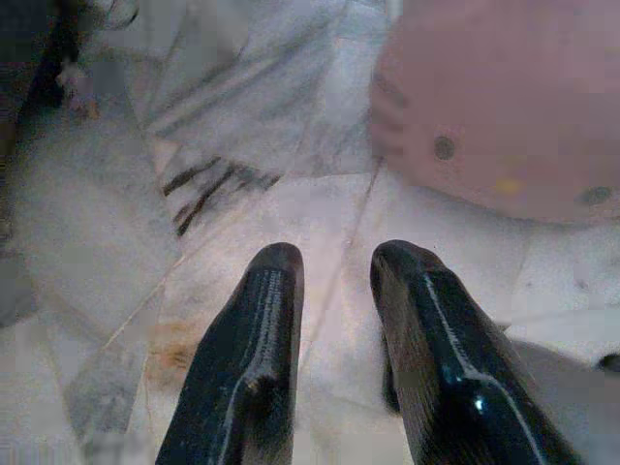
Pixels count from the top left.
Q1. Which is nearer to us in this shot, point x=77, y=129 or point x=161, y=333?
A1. Measured from the camera, the closer of point x=77, y=129 and point x=161, y=333 is point x=161, y=333.

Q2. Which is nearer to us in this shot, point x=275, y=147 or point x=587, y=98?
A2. Measured from the camera, the closer of point x=275, y=147 and point x=587, y=98 is point x=587, y=98.

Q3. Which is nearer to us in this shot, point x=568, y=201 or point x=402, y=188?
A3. Measured from the camera, the closer of point x=568, y=201 and point x=402, y=188 is point x=568, y=201.

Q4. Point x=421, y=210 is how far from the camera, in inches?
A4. Looking through the camera, point x=421, y=210 is about 25.7 inches away.

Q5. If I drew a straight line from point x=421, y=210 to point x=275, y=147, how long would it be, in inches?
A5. The actual distance between point x=421, y=210 and point x=275, y=147 is close to 10.9 inches.

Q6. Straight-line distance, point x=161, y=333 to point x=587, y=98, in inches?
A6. The actual distance between point x=161, y=333 and point x=587, y=98 is close to 27.0 inches.

